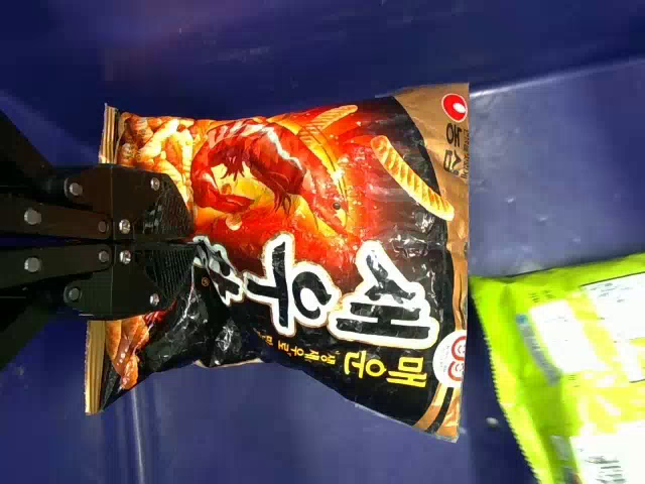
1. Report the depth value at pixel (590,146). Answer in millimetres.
It's roughly 250 mm from the lens.
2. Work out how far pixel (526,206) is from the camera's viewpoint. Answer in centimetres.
About 24.9 cm from the camera.
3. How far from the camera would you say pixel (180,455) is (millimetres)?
Its depth is about 244 mm.
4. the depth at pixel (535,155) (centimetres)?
Roughly 25.3 cm from the viewpoint.
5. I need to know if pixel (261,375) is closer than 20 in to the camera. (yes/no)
yes
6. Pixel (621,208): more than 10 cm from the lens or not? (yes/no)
yes
